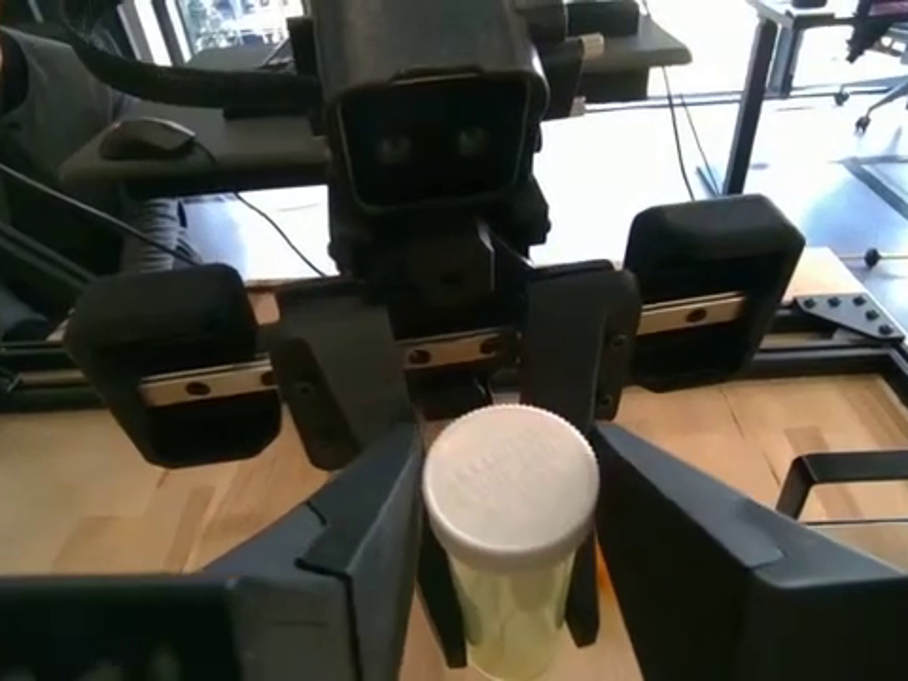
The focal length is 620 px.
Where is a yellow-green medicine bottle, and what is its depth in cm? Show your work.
Location: (509, 470)
Edges: (432, 523), (571, 557)
Size in the image = √((571 - 432)² + (557 - 523)²) = 143 px
True size ≈ 2.0 cm
Distance = focal length · true size / size in the image = 620 · 2.0 / 143 = 8.7 cm
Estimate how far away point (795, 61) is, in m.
3.25
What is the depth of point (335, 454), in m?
0.16
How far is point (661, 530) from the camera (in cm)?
7.7
